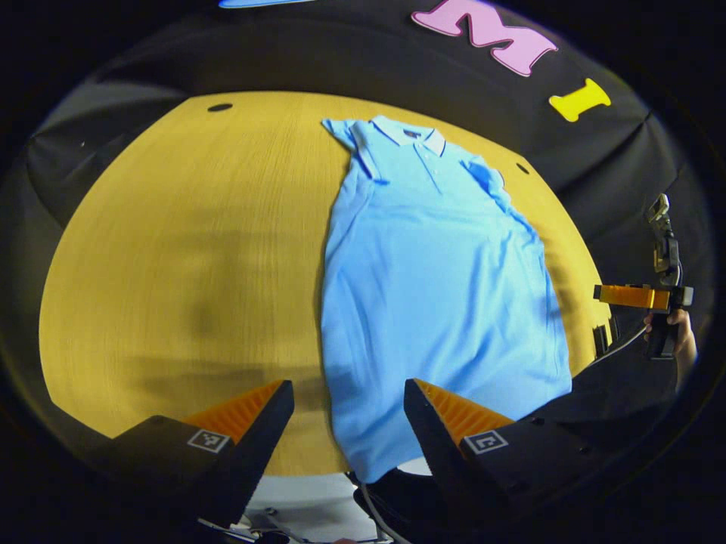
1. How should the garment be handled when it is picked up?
Grip the fabric gently at two separate points and lift it slowly to avoid creasing or stretching it.
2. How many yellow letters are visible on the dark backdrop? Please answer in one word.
One
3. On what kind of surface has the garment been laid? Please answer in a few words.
A light wooden tabletop
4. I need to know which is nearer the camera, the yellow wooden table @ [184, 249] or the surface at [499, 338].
the yellow wooden table @ [184, 249]
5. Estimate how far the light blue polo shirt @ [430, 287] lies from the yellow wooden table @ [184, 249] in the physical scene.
23.6 cm
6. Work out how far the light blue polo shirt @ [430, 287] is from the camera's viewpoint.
22.8 cm
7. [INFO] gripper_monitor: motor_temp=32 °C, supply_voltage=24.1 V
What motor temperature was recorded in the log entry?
The recorded motor temperature was 32 °C.
